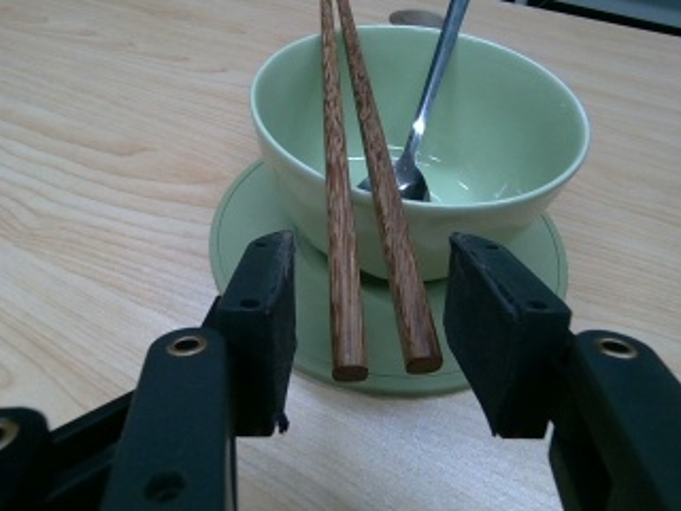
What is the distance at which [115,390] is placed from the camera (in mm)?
160

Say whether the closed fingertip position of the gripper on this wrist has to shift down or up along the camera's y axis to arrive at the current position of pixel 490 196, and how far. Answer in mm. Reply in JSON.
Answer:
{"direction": "up", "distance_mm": 33}

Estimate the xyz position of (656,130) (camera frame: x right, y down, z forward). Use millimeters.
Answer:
(197, -78, 289)

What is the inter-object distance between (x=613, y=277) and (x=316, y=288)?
132mm

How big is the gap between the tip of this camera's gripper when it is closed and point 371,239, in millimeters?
36

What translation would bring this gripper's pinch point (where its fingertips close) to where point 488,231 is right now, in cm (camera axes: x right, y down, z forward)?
(3.7, -1.4, 2.7)

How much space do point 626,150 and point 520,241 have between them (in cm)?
12.0

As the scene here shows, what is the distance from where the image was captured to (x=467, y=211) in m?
0.128

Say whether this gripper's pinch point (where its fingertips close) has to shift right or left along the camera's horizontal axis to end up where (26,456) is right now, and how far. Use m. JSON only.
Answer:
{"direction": "left", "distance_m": 0.043}

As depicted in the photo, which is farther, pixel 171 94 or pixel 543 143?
pixel 171 94

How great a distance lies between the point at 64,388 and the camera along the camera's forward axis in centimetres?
16.0

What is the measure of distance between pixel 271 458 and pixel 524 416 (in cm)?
9.6

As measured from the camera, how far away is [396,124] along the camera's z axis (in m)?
0.226

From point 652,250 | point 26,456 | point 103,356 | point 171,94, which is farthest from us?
point 171,94

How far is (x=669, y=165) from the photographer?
0.873ft

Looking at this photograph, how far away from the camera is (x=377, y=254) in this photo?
153 mm

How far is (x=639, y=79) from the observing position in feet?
1.095

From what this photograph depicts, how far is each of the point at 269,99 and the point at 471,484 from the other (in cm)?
15.1

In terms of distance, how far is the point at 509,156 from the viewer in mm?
200

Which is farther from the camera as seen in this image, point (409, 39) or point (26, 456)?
point (409, 39)

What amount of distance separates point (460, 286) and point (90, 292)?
158mm

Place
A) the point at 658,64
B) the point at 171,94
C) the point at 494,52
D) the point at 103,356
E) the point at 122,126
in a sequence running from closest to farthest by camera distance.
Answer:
1. the point at 103,356
2. the point at 494,52
3. the point at 122,126
4. the point at 171,94
5. the point at 658,64

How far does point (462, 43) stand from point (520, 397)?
176 millimetres

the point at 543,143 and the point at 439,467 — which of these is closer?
the point at 439,467

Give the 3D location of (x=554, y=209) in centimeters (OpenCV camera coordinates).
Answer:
(10.8, -2.3, 23.5)

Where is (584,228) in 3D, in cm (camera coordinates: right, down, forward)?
(11.9, -1.3, 22.7)

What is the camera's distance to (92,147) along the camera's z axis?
251mm
